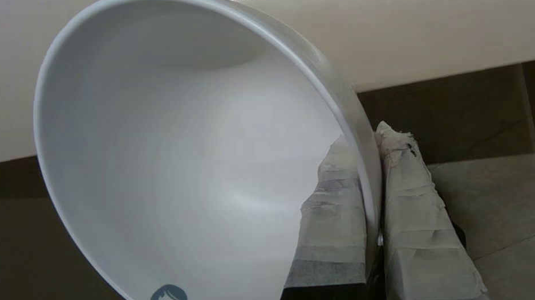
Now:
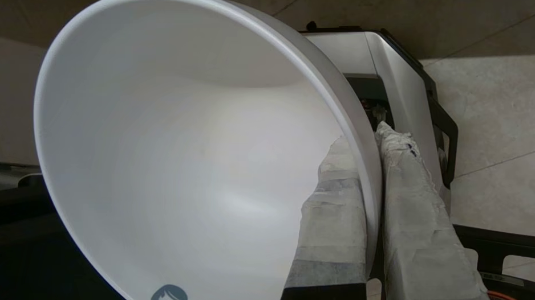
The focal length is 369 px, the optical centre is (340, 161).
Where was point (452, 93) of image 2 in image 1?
[455, 190]
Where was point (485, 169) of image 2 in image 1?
[496, 252]
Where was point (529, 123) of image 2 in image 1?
[528, 210]
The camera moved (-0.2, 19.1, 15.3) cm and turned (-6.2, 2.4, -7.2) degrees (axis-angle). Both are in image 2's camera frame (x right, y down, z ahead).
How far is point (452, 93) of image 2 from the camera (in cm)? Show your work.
In image 1: (455, 190)
Lens distortion: small
Without the rotation = (455, 190) rotated by (6.2, -2.4, 7.2) degrees = (436, 163)
Disparity in y = 163 − 93 = 70 px
Pixels from centre = 163 − 161 = 2 px
Depth = (focal length × move down − pixels from centre × move ahead) / disparity = (369 × 19.1 − 2 × 15.3) / 70 = (7047.9 − 30.6) / 70 = 7017.3 / 70 = 100.2 cm
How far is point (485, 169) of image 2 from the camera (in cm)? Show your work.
In image 1: (496, 252)
Lens distortion: small
Without the rotation = (496, 252) rotated by (6.2, -2.4, 7.2) degrees = (465, 227)
Disparity in y = 227 − 169 = 58 px
Pixels from centre = 227 − 161 = 66 px
Depth = (focal length × move down − pixels from centre × move ahead) / disparity = (369 × 19.1 − 66 × 15.3) / 58 = (7047.9 − 1009.8) / 58 = 6038.1 / 58 = 104.1 cm
